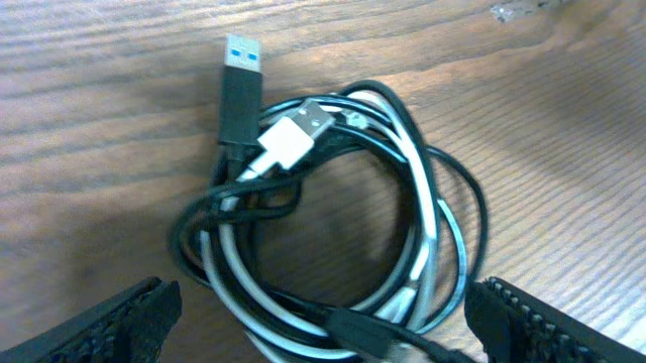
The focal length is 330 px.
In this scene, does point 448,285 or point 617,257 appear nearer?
point 448,285

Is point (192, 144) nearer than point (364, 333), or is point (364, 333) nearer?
point (364, 333)

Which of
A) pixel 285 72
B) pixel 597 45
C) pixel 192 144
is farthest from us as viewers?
pixel 597 45

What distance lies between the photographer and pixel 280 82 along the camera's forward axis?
16.4cm

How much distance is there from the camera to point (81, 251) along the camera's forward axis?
11.9cm

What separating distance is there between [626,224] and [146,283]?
241 millimetres

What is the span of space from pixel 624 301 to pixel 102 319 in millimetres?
227

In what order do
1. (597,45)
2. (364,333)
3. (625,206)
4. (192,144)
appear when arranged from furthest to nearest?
(597,45)
(625,206)
(192,144)
(364,333)

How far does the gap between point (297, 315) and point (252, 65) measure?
93 millimetres

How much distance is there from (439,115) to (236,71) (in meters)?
0.114

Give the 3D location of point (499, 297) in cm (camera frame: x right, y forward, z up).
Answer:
(4.3, 8.1, -2.9)

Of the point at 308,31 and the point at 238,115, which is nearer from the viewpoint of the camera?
the point at 238,115

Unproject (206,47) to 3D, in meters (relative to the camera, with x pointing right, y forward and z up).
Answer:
(-0.059, 0.161, 0.066)

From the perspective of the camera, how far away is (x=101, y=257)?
12.0 cm

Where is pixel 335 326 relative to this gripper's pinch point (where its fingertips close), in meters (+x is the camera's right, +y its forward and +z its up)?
(0.004, 0.011, -0.013)

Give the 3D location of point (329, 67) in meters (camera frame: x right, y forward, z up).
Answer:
(0.002, 0.175, 0.061)

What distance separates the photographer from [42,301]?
111mm

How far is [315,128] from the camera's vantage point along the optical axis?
11.9cm

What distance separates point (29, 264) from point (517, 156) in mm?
228

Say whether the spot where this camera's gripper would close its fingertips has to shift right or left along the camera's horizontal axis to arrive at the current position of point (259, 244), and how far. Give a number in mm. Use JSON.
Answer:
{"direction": "left", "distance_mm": 26}

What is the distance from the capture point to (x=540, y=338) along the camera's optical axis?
0.065m

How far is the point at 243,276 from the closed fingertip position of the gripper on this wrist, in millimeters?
29

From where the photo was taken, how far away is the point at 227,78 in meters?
0.117

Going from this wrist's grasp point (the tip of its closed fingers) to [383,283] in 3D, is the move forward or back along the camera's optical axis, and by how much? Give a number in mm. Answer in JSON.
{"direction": "forward", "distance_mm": 43}

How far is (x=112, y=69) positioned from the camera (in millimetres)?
146

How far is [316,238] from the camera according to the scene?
141mm

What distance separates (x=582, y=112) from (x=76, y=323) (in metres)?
0.271
